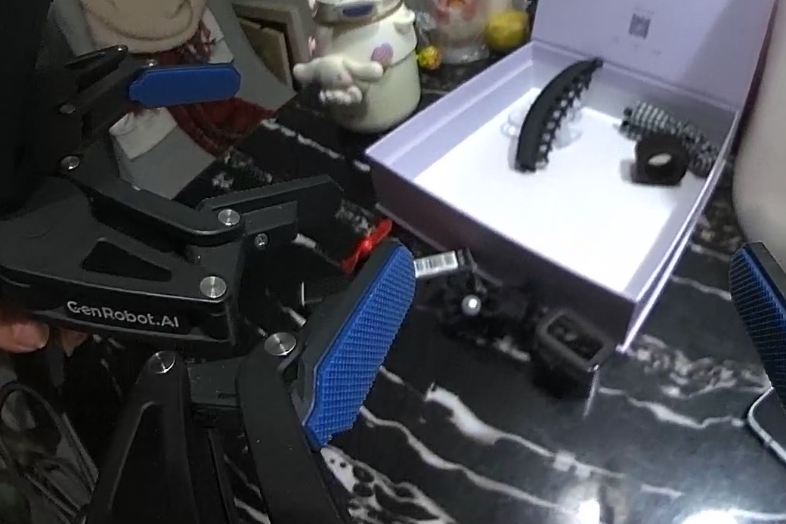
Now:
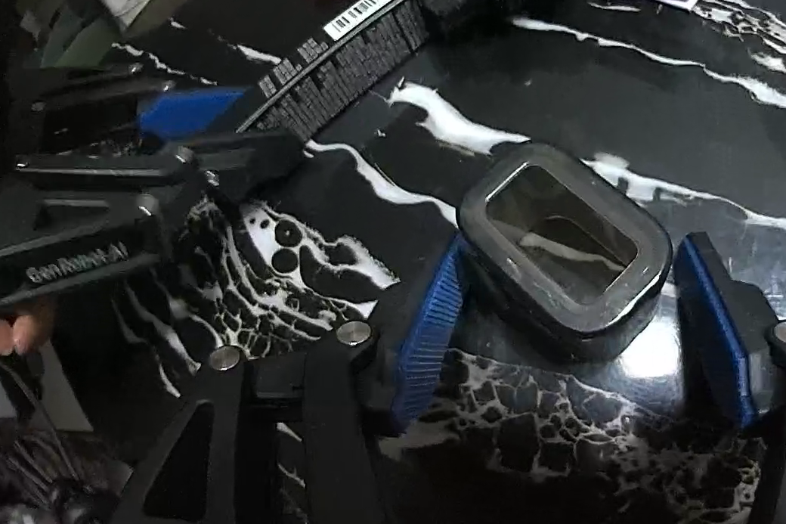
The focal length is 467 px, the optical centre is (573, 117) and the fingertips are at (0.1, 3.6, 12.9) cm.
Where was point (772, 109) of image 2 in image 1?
[667, 424]
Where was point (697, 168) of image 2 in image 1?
[617, 460]
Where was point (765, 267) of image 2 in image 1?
[650, 514]
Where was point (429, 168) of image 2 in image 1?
[457, 449]
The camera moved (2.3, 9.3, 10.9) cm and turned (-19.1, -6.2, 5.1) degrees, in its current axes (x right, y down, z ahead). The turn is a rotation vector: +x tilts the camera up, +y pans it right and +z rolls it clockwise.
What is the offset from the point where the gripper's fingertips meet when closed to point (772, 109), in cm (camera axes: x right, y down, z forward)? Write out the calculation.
Same point in image 1: (667, 424)
Lens distortion: too large to triangulate
Depth by eye: about 15.5 cm
Right of the camera: about 7.1 cm
Down from the camera: about -0.3 cm
Offset = (right, down, depth) - fingertips = (7.1, -0.3, 15.5) - (0.1, 3.6, 12.9) = (7.0, -3.9, 2.6) cm
If I closed now, would that point be between the fingertips? no
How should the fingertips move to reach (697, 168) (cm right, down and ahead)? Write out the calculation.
Same point in image 1: (617, 460)
Lens distortion: too large to triangulate
Depth by eye: about 14.4 cm
Right of the camera = (x - centre x) * depth / focal length = (697 - 573) * 14.4 / 467 = 3.8 cm
Down from the camera = (y - centre y) * depth / focal length = (168 - 117) * 14.4 / 467 = 1.6 cm
Offset = (right, down, depth) - fingertips = (3.8, 1.6, 14.4) - (0.1, 3.6, 12.9) = (3.7, -2.0, 1.5) cm
If I closed now, would that point be between the fingertips? no
